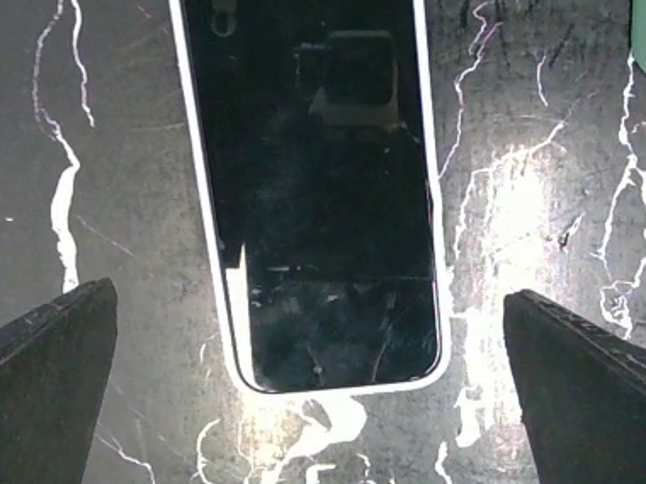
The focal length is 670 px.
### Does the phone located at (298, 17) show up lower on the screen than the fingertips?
No.

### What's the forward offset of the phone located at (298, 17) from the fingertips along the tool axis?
9 centimeters along the approach axis.

